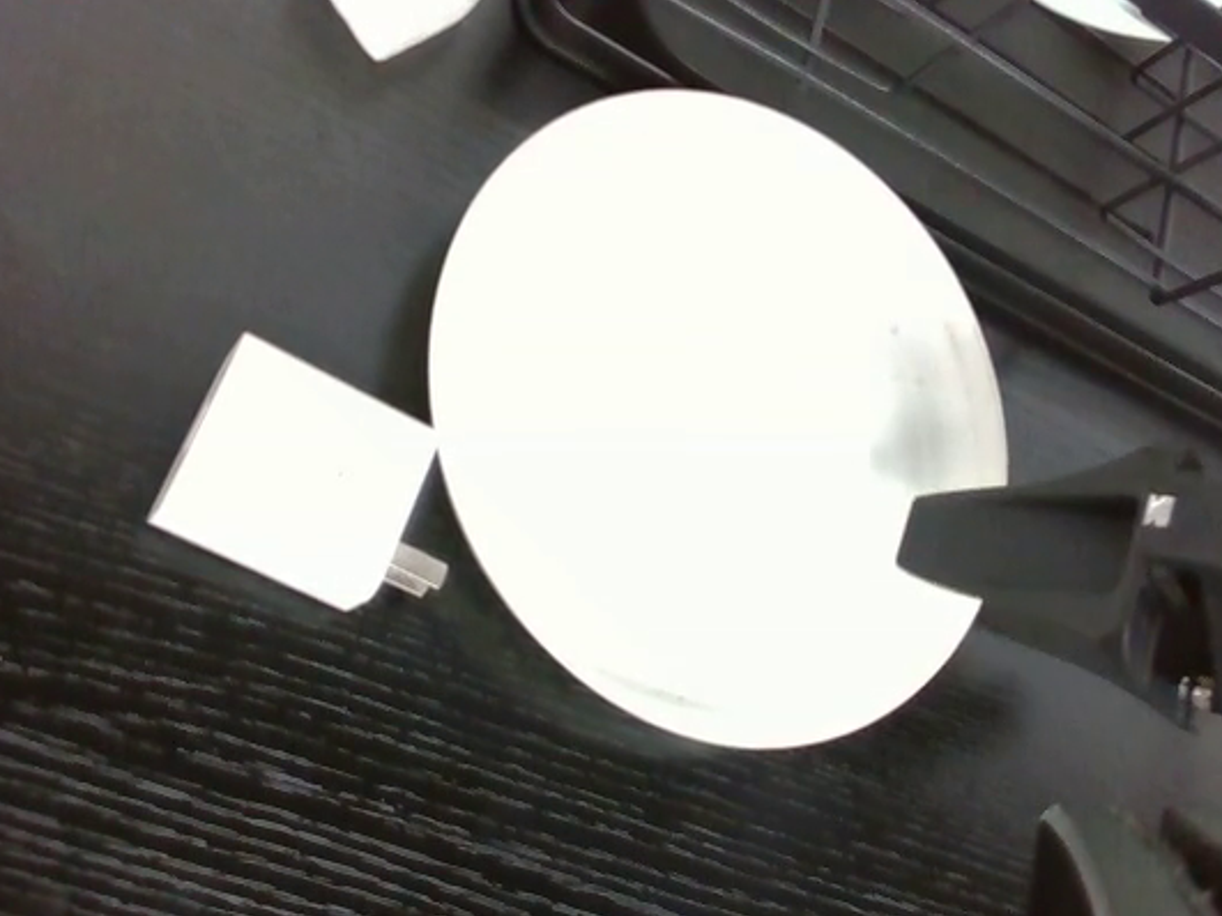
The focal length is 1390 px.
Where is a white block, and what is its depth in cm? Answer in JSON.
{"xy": [298, 475], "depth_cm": 33.0}
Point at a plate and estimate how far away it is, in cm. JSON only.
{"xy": [707, 353], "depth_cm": 42.1}
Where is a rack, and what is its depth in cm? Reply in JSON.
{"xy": [1135, 199], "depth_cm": 49.4}
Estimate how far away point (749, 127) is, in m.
0.421
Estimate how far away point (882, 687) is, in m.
0.412
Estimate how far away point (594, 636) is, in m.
0.380
